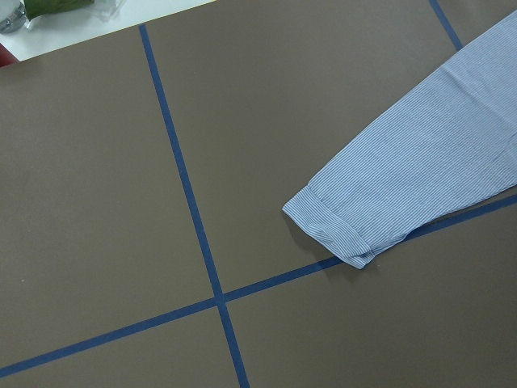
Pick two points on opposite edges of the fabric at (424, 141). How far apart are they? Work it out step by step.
Actual size: about 15.6 cm
Endpoints: (394, 104), (475, 203)
Apparent size = sqrt((475 - 394)^2 + (203 - 104)^2) = 128 px
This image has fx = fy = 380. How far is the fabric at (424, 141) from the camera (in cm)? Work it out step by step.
Depth = focal length * actual size / apparent size = 380 * 15.6 / 128 = 46.3 cm
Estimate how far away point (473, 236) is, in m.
0.438
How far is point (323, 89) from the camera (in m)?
0.496
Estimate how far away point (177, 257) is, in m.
0.446
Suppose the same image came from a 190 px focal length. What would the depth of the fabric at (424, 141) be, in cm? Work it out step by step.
Depth = focal length * actual size / apparent size = 190 * 15.6 / 128 = 23.2 cm
